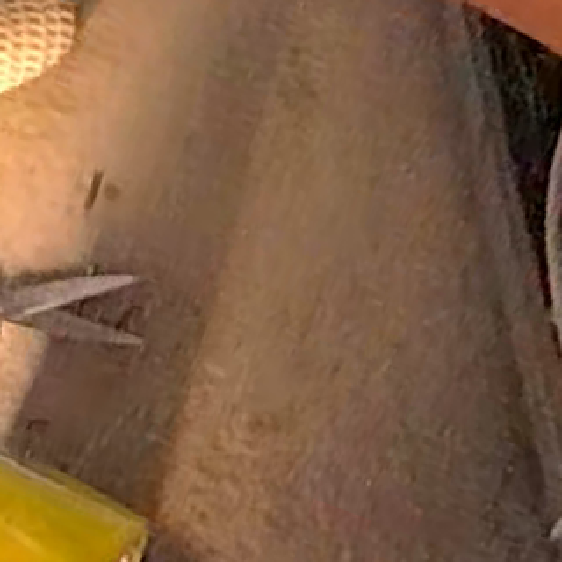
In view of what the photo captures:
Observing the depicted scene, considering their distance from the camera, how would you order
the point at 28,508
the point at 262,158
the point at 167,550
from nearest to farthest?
1. the point at 28,508
2. the point at 167,550
3. the point at 262,158

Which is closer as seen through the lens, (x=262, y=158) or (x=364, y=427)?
(x=364, y=427)

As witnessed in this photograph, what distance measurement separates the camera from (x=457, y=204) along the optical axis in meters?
0.66

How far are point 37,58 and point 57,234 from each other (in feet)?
0.34

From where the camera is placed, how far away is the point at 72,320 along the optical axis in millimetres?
618

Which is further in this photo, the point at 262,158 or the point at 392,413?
the point at 262,158

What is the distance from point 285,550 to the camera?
579mm

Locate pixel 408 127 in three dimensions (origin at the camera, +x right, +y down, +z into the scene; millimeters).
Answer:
(74, -90, 684)

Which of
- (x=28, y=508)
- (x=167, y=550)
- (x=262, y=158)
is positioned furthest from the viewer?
(x=262, y=158)

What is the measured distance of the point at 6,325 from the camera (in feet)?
2.02

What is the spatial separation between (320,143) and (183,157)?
81mm

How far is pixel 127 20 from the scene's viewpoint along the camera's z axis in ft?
2.36

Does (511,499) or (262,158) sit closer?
(511,499)

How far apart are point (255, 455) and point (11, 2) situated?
0.29m

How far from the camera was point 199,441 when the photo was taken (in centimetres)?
61.4

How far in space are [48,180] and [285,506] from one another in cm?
23.6

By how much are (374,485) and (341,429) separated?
0.04m

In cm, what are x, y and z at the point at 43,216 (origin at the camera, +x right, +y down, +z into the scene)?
(-13.6, -3.7, 65.7)

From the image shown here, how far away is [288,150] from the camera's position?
686 mm

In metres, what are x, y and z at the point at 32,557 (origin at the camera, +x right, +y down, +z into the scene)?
(-0.105, 0.117, 0.485)

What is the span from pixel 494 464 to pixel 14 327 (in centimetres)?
26.2

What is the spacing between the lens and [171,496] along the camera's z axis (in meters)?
0.59

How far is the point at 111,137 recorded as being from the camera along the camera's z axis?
0.69m
